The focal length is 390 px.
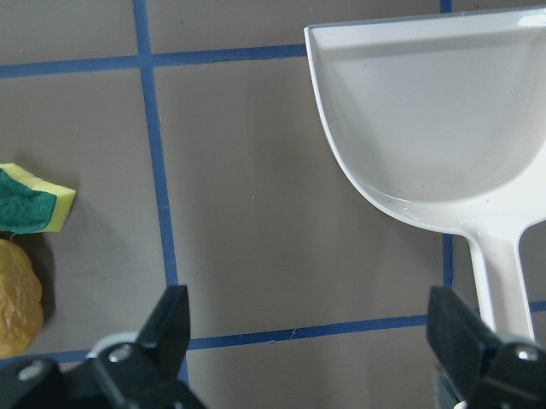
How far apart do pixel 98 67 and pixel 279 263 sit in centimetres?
21.4

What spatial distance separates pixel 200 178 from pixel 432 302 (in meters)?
0.226

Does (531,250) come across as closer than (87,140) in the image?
No

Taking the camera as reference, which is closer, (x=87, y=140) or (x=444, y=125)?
(x=87, y=140)

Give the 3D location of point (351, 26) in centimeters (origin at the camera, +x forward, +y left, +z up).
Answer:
(31.1, -5.9, 14.0)

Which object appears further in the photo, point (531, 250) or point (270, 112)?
point (531, 250)

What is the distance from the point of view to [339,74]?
0.318 meters

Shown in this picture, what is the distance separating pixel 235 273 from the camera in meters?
0.330

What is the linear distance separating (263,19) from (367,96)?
0.105 m

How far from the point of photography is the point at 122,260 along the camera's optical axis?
323 mm

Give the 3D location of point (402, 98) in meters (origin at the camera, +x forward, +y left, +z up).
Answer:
(0.331, -0.105, 0.088)

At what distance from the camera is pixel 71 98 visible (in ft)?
1.018

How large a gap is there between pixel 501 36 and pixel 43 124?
1.235 feet

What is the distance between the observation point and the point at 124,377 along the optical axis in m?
0.088

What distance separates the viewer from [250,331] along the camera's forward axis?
0.334 metres

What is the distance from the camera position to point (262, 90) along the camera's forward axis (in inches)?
12.59

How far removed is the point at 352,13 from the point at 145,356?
0.312 meters

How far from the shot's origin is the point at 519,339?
0.099 m

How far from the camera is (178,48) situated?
1.028ft

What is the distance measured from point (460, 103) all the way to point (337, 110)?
0.108m

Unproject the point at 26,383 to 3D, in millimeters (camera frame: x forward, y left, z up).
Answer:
(88, 56, -41)
